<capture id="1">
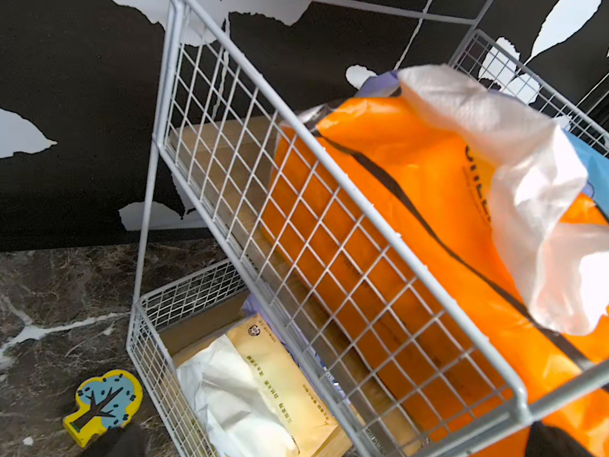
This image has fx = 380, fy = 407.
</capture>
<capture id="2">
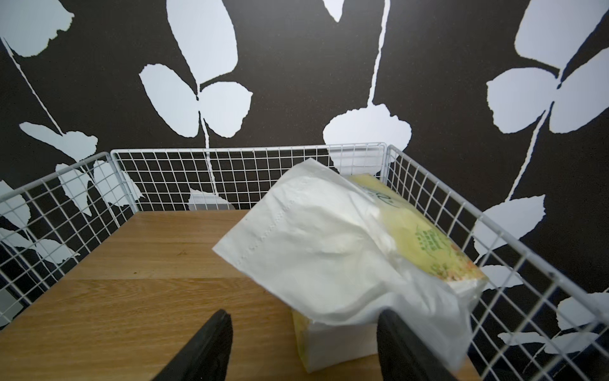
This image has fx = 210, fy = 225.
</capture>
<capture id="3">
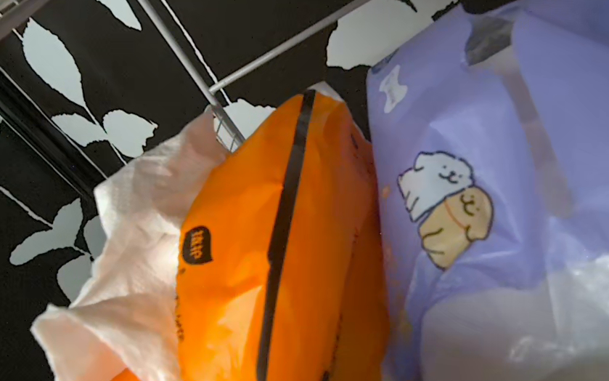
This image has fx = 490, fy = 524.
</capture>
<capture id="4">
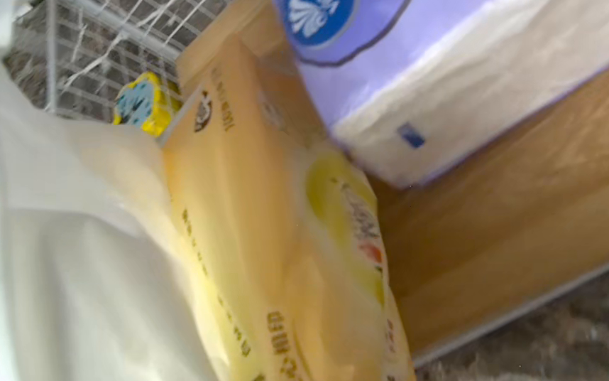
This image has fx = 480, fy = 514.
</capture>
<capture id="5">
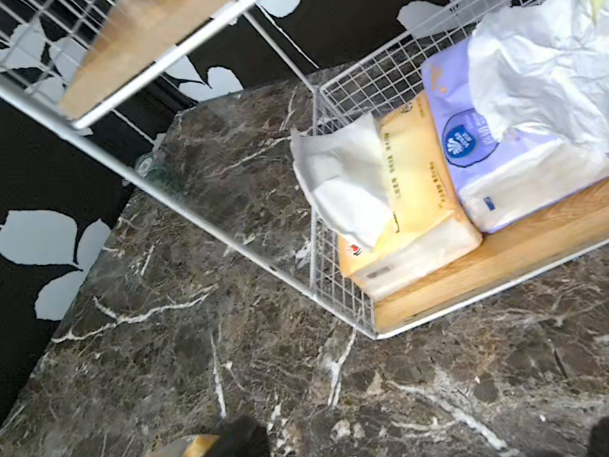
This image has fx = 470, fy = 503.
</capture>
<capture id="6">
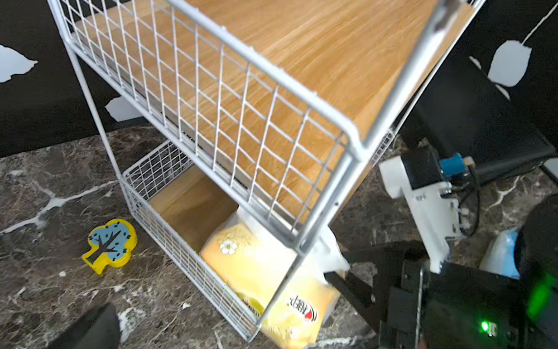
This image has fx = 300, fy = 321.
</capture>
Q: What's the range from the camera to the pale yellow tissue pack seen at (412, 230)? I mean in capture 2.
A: 0.118 m.
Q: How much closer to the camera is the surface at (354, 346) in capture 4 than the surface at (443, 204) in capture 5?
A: 0.206 m.
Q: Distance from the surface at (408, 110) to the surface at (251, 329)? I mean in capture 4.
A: 0.067 m.
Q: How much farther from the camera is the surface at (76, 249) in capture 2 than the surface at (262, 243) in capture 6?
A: 0.123 m.
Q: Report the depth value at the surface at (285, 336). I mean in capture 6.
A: 0.293 m.
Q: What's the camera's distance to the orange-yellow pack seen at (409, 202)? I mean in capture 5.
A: 0.311 m.
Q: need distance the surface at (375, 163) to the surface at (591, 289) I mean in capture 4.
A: 0.073 m.
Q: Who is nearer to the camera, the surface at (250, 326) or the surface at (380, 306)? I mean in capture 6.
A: The surface at (380, 306).
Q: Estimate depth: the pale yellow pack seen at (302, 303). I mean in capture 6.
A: 0.290 m.
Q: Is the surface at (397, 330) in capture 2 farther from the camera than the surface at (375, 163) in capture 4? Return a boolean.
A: False
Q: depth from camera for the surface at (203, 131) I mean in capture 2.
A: 0.286 m.
